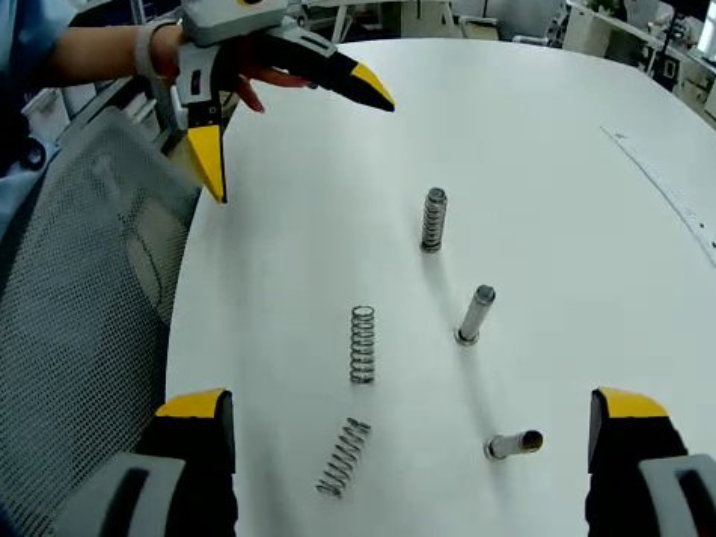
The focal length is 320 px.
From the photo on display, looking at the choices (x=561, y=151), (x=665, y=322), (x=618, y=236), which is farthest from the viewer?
(x=561, y=151)

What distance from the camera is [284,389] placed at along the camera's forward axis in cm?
20.3

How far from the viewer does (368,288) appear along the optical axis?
0.793 feet

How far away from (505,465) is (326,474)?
0.363 ft

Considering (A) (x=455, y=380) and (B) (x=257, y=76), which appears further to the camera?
(B) (x=257, y=76)

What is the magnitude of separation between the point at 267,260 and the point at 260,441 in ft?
0.484

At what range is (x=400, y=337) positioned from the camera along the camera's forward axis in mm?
217

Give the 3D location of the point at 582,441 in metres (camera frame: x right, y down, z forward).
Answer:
(0.143, 0.122, 0.151)

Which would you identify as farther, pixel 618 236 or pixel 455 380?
pixel 618 236

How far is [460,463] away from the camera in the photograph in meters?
0.162

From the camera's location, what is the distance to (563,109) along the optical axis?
389mm

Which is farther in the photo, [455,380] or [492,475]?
[455,380]

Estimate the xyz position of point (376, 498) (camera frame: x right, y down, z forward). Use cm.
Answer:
(0.4, 14.0, 15.7)

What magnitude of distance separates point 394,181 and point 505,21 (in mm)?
2402

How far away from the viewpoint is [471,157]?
0.323m

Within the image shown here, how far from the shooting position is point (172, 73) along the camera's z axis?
0.665 ft

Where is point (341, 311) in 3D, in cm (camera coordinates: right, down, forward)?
(-1.3, 3.2, 23.3)

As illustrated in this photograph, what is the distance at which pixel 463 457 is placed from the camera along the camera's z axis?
164mm

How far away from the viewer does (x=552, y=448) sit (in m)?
0.154

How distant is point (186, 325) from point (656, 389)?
1.265 feet

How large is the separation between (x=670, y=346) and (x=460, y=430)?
20.3cm

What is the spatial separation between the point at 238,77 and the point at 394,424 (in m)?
0.302

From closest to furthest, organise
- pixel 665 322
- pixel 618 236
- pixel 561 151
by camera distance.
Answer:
pixel 665 322, pixel 618 236, pixel 561 151
